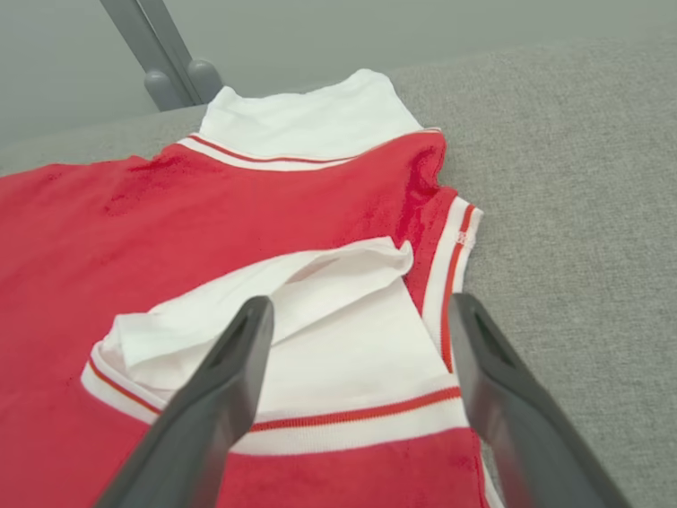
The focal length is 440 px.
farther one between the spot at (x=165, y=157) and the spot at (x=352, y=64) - The spot at (x=352, y=64)
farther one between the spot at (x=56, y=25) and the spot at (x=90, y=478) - The spot at (x=56, y=25)
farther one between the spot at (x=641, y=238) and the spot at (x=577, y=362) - The spot at (x=641, y=238)
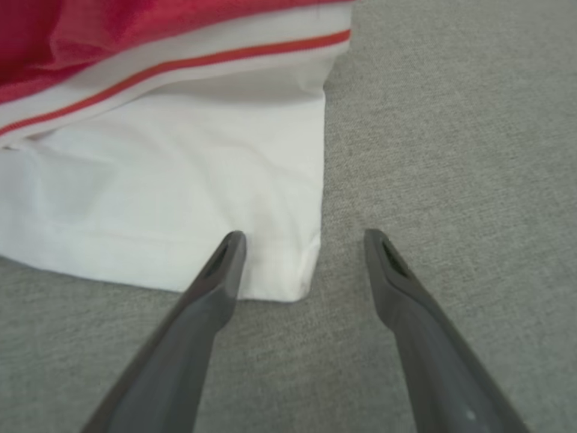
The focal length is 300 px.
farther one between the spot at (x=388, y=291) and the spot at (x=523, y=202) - The spot at (x=523, y=202)
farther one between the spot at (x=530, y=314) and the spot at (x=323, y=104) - The spot at (x=323, y=104)
